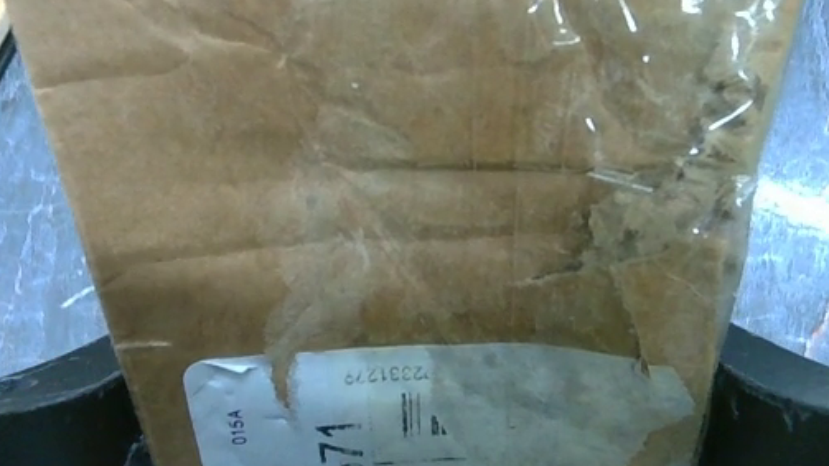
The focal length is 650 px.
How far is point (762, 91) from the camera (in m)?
0.066
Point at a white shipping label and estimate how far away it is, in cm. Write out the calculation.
Position in the image: (406, 460)
Edge pixels: (201, 460), (628, 460)
Apparent size = 628 - 201 = 427 px
True size ≈ 5.3 cm
Depth = focal length * true size / apparent size = 650 * 5.3 / 427 = 8.1 cm
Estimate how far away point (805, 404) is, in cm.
6.2
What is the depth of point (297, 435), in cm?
7.6
